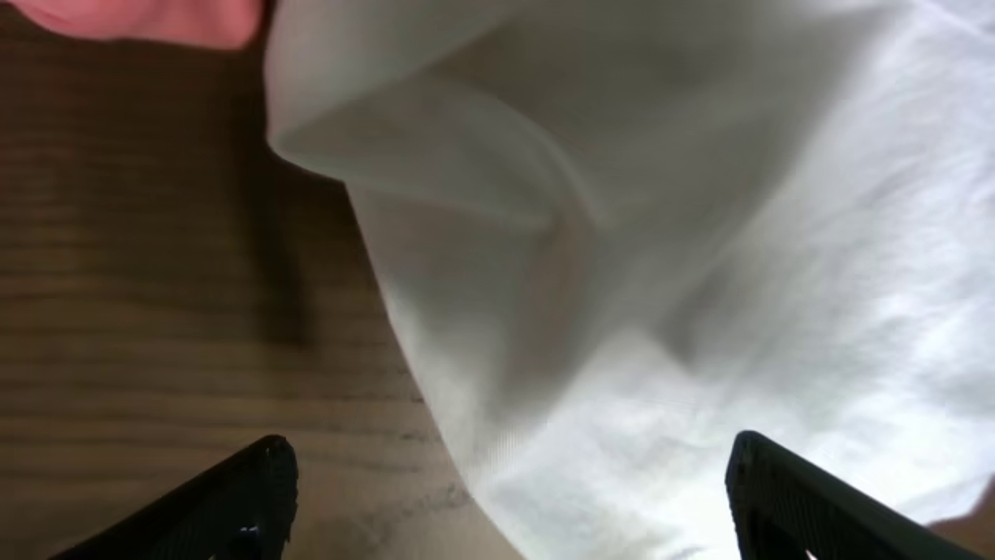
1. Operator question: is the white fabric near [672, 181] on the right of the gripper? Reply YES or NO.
YES
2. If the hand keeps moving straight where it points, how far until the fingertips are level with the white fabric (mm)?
38
